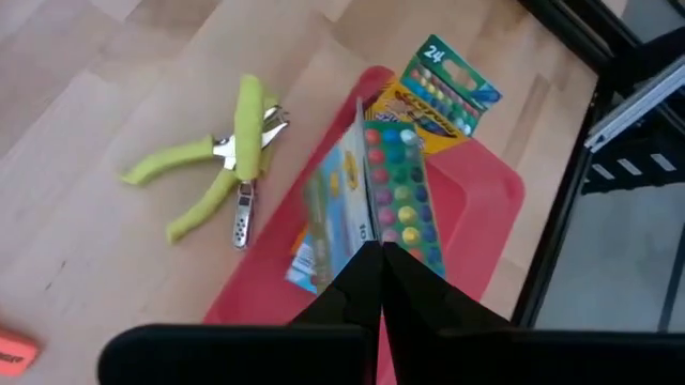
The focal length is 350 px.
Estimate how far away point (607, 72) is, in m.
0.47
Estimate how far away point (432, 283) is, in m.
0.08
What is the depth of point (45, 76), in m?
0.26
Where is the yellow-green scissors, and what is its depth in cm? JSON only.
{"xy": [260, 124], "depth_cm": 25.7}
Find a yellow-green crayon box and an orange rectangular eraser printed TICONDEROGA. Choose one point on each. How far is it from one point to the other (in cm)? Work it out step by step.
Yellow-green crayon box: at (441, 95), depth ≈ 25.4 cm
Orange rectangular eraser printed TICONDEROGA: at (17, 347), depth ≈ 23.1 cm
Difference in the image plane ≈ 33.9 cm
Depth difference = 25.4 − 23.1 = 2.3 cm
Distance = √(difference in the image plane² + depth difference²) = √(33.9² + 2.3²) = 34.0 cm
